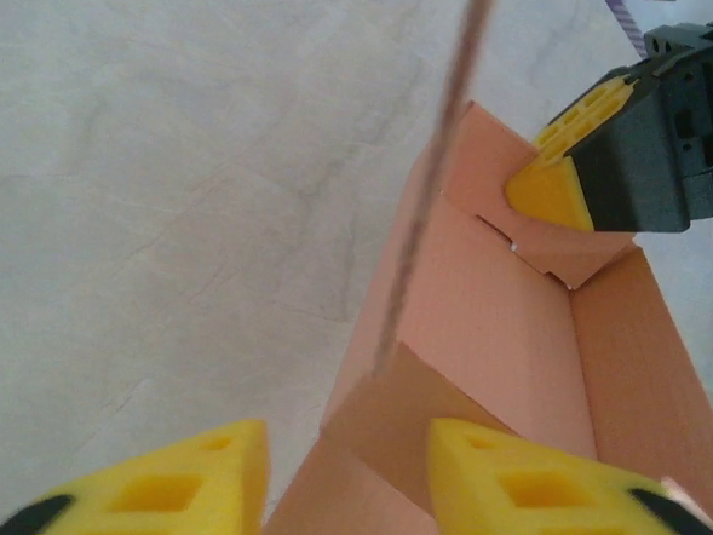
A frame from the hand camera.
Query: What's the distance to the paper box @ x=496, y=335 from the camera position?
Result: about 17 cm
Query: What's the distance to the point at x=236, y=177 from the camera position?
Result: about 24 cm
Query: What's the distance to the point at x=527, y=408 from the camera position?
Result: about 15 cm
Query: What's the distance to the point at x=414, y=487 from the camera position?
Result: about 10 cm
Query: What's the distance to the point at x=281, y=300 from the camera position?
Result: about 24 cm
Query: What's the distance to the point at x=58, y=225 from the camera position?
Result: about 20 cm
